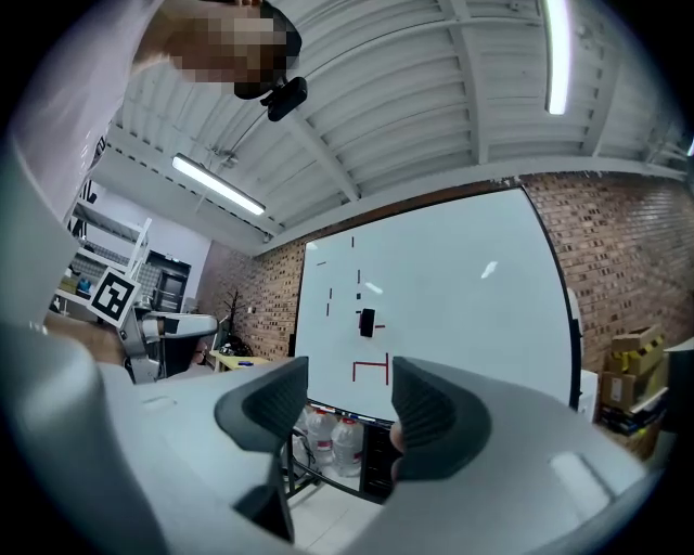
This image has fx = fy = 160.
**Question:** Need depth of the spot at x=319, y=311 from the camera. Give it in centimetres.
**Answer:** about 80.4 centimetres

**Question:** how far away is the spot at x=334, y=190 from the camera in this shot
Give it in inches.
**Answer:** about 81.4 inches

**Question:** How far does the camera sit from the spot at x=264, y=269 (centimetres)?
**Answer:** about 263.1 centimetres

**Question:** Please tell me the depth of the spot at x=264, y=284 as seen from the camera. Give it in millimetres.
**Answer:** about 2481 millimetres

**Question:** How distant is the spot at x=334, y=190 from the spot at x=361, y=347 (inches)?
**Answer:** about 80.9 inches

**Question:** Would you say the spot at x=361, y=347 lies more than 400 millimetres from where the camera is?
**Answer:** yes

